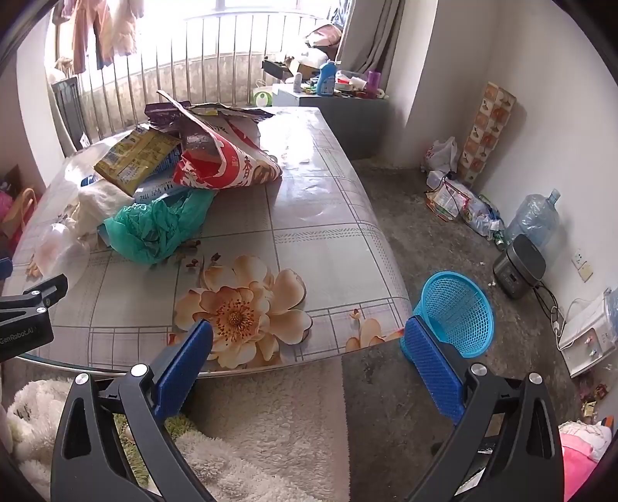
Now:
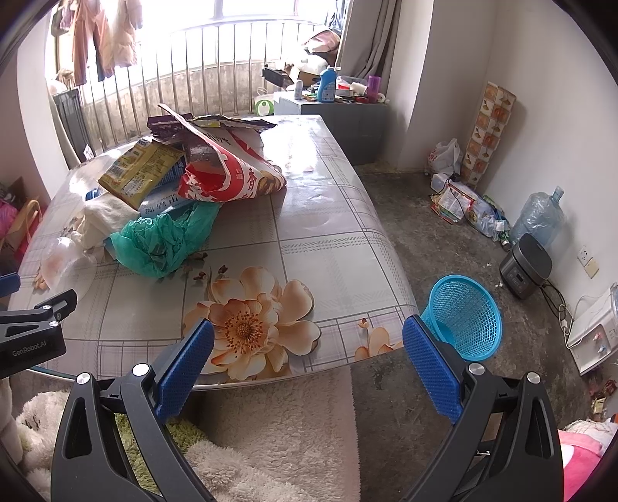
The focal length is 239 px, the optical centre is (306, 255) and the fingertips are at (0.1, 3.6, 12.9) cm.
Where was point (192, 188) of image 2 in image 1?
[187, 174]
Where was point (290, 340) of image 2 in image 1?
[281, 328]
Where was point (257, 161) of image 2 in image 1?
[253, 151]
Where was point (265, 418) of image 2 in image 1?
[255, 408]
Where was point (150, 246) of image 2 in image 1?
[143, 232]
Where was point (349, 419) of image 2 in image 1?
[339, 411]
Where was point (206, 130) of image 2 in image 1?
[203, 118]
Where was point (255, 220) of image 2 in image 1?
[250, 209]
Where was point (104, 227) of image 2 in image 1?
[98, 213]
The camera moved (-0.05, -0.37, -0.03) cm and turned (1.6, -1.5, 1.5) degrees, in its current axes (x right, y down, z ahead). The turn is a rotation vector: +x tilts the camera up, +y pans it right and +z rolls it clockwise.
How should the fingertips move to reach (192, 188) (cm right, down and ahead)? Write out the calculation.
Same point in image 1: (187, 174)
Lens distortion: too large to triangulate
Depth by eye ≈ 21.1 cm
Right of the camera ≈ -11.4 cm
Down from the camera ≈ -6.7 cm
From the fingertips = (right, down, depth) - fingertips = (-11.4, -6.7, 21.1) - (0.1, 3.6, 12.9) = (-11.5, -10.3, 8.2) cm
Between the fingers? no
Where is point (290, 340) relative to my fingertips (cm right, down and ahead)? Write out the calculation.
Same point in image 1: (281, 328)
Lens distortion: small
Without the rotation = (281, 328) rotated by (-1.6, 1.5, -1.5) degrees = (289, 336)
Shift in y = 336 - 340 = -4 px, too small to triangulate
Depth by eye ≈ 18.1 cm
Right of the camera ≈ -1.3 cm
Down from the camera ≈ 6.7 cm
From the fingertips = (right, down, depth) - fingertips = (-1.3, 6.7, 18.1) - (0.1, 3.6, 12.9) = (-1.4, 3.1, 5.2) cm
Between the fingers? no
